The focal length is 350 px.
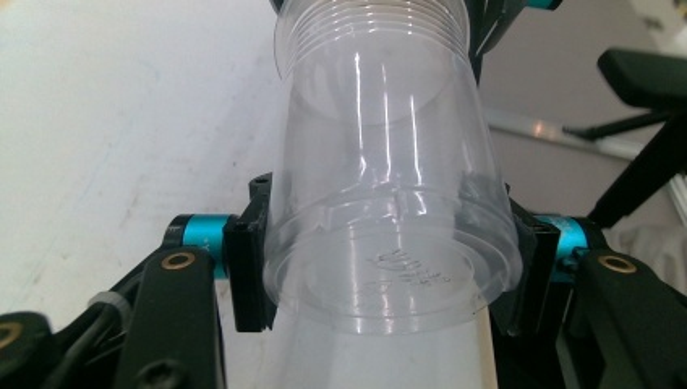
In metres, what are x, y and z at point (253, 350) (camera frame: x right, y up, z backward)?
(-0.056, -0.097, -0.218)

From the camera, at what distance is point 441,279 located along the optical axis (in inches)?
3.22

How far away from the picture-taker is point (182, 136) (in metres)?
0.307

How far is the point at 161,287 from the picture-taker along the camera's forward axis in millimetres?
64

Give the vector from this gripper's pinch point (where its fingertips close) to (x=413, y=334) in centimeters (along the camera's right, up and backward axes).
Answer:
(3.7, -8.6, -12.1)

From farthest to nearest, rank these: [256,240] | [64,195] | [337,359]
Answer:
[64,195]
[337,359]
[256,240]

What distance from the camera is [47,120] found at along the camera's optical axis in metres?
0.301

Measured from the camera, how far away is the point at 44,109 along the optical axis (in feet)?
1.008

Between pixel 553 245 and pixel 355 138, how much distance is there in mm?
52

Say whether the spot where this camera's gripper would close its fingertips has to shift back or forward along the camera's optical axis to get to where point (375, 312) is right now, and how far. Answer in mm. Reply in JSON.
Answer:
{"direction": "back", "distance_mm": 26}

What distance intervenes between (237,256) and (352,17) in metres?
0.072

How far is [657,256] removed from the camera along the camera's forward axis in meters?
0.394

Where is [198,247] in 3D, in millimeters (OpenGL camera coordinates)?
(-35, -13, -85)

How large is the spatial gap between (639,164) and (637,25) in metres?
1.996

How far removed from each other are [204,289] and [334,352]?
0.180 m

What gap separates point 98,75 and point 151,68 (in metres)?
0.048

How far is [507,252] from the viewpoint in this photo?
7.6cm

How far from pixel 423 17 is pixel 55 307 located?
0.871 ft

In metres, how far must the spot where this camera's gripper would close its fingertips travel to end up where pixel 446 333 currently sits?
0.163

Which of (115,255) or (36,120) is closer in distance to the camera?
(115,255)

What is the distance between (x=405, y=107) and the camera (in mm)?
86

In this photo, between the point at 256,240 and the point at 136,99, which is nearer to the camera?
the point at 256,240

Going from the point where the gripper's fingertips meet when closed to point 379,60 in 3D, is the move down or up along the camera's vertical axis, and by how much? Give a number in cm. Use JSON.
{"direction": "up", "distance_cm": 4.3}

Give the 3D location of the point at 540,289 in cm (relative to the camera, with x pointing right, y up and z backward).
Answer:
(4.7, -2.3, -8.3)

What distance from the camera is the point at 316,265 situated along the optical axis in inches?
3.15

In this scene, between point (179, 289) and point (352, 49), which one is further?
point (352, 49)

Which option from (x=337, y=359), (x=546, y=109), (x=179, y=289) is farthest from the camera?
(x=546, y=109)
